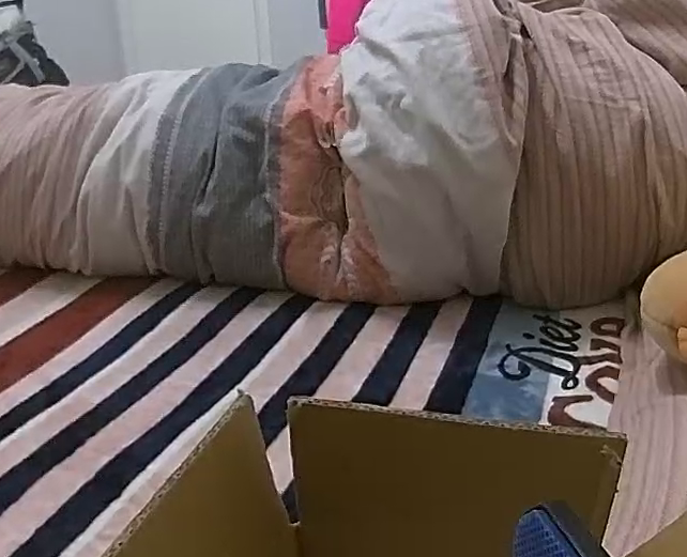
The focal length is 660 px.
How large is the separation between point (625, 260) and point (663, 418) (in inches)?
9.89

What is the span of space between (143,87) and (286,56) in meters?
2.615

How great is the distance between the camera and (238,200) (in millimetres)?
699

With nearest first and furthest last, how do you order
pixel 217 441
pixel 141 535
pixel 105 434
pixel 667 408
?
pixel 141 535 < pixel 217 441 < pixel 667 408 < pixel 105 434

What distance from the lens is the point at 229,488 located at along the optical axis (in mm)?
240

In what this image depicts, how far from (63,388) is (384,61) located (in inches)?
17.40

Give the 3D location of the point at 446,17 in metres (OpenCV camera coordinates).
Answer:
(0.105, -0.247, 0.592)

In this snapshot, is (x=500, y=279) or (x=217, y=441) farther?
(x=500, y=279)

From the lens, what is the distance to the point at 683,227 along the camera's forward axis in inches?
22.99

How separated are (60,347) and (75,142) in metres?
0.256

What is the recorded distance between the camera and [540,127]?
0.580 m

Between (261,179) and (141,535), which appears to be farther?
(261,179)

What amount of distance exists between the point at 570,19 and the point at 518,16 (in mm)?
60

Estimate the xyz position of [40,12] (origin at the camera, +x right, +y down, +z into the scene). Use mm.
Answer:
(-1482, -1385, 2898)

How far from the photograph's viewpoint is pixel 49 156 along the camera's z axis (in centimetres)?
73.2

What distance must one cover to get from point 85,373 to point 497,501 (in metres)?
0.482

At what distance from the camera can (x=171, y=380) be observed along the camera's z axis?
598mm

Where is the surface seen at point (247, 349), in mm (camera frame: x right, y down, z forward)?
(-95, 70, 651)

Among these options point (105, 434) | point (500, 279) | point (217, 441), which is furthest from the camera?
point (500, 279)

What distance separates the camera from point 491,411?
0.538 meters

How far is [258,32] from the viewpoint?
10.597 ft

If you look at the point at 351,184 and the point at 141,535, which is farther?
the point at 351,184

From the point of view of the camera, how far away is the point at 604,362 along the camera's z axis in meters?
0.585
